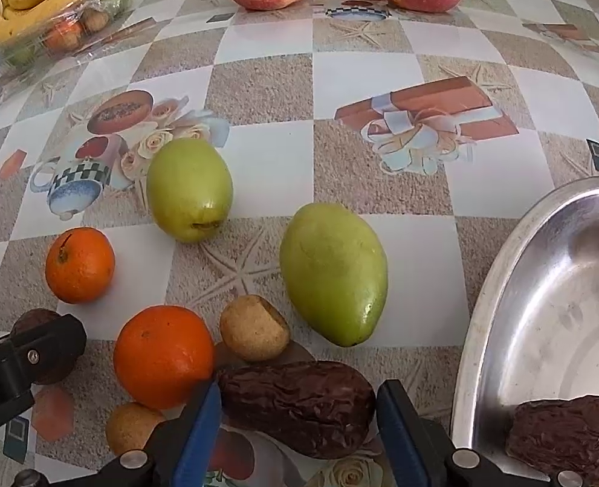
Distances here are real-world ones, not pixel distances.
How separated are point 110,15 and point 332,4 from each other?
9.60 inches

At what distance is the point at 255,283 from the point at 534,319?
0.408 feet

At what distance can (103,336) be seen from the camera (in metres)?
0.15

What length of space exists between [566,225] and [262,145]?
0.510 feet

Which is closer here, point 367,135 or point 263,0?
point 367,135

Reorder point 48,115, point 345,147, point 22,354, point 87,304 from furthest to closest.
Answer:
point 48,115
point 345,147
point 87,304
point 22,354

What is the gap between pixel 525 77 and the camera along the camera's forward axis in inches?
8.01

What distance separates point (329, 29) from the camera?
0.792 ft

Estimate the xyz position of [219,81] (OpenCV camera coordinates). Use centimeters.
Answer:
(-5.1, -10.7, 22.4)

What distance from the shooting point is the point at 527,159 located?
176 millimetres

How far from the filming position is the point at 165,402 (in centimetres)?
11.8

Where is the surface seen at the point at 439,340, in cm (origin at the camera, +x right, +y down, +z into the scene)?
(5.7, 3.8, 13.9)

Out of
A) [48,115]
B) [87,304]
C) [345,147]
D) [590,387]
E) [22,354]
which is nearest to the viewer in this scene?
[22,354]

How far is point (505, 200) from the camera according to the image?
0.17 meters

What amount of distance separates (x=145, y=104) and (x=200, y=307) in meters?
0.15

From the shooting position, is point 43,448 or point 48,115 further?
point 48,115

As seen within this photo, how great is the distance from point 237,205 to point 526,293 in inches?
5.45

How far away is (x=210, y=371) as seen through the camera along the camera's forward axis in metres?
0.13

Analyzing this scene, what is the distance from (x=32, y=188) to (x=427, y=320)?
0.840 feet

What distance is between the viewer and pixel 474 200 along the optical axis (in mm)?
168

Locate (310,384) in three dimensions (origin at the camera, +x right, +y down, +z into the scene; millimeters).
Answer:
(3, 44, 110)

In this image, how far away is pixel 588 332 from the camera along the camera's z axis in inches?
5.18

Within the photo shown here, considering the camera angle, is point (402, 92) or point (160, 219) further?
point (402, 92)
